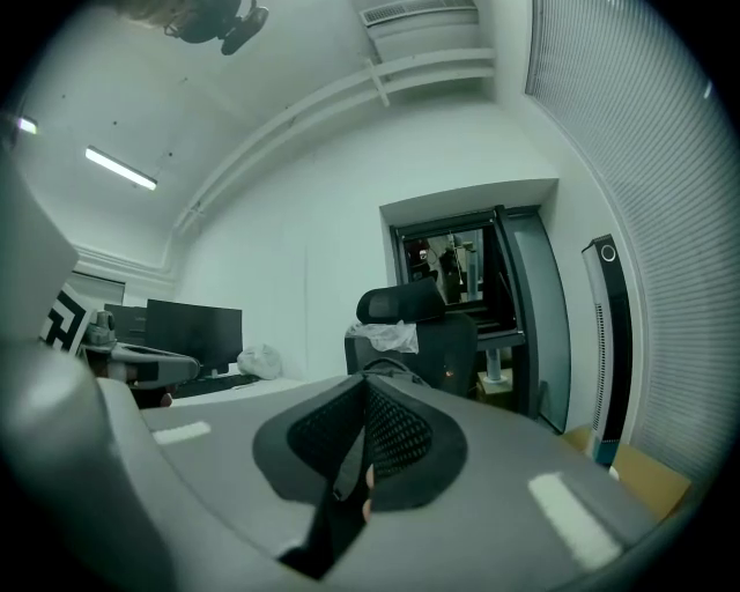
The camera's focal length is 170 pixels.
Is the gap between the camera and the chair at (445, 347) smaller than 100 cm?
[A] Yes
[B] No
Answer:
A
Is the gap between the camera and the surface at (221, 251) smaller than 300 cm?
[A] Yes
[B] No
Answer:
A
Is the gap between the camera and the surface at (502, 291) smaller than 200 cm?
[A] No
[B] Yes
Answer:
B
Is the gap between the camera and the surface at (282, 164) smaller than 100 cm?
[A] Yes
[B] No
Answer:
B
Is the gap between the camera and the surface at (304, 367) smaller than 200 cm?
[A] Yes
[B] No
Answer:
A
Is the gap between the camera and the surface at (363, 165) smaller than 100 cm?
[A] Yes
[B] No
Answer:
B
